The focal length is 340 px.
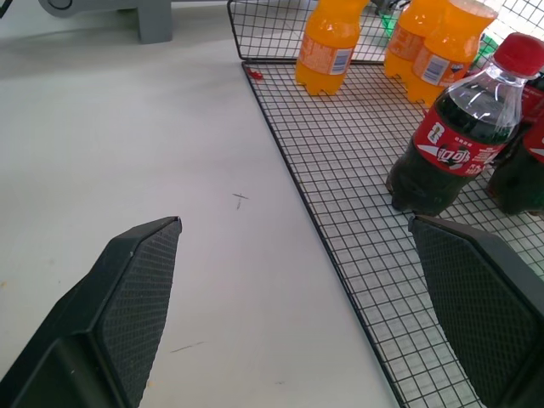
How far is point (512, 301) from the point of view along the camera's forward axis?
62mm

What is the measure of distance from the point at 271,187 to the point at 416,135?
131 millimetres

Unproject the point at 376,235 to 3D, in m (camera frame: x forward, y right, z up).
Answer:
(0.295, 0.097, -0.029)

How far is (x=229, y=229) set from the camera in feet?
0.880

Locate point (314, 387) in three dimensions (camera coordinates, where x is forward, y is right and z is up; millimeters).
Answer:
(206, 29, -115)

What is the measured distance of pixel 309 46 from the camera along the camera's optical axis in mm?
375

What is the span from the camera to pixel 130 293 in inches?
2.65

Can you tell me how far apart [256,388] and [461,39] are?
0.421 meters

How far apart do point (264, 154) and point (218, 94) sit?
0.104m

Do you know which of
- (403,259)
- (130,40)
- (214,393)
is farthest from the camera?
(130,40)

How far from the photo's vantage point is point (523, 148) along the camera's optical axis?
30.7 centimetres

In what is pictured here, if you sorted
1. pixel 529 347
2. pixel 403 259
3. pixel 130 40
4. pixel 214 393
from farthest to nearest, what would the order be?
pixel 130 40 → pixel 403 259 → pixel 214 393 → pixel 529 347

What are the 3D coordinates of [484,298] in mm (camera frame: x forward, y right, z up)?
(69, 45, -20)

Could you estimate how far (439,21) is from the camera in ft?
1.327

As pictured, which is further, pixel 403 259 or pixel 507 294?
pixel 403 259

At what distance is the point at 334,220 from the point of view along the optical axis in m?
0.296

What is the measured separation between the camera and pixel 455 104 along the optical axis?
0.243 m

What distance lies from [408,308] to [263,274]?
11.3 cm

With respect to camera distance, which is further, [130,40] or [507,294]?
[130,40]

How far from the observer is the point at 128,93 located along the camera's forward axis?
356 mm

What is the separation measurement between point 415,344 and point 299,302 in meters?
0.087

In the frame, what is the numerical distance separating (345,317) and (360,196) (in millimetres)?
125

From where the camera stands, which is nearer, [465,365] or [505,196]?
[465,365]
